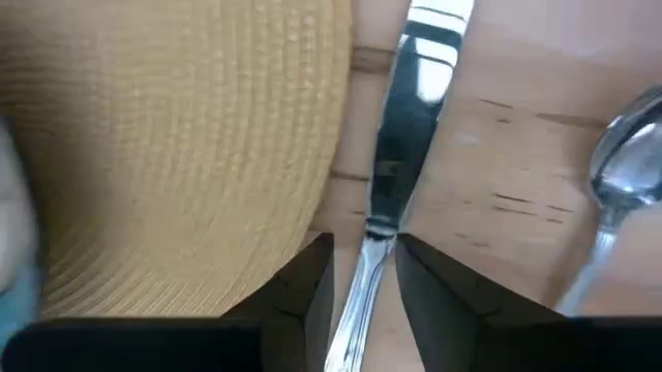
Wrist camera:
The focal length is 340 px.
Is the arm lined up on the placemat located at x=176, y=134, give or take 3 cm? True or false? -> False.
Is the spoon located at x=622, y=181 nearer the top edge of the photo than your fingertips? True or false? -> True.
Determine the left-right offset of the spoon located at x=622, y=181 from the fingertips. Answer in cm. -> right: 8.6
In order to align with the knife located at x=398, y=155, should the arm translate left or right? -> right
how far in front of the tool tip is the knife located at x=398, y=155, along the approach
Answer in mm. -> 16
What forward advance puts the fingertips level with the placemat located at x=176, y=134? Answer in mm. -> 27
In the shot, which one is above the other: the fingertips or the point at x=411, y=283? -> The fingertips.
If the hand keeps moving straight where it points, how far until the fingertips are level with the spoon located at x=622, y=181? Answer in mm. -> 9
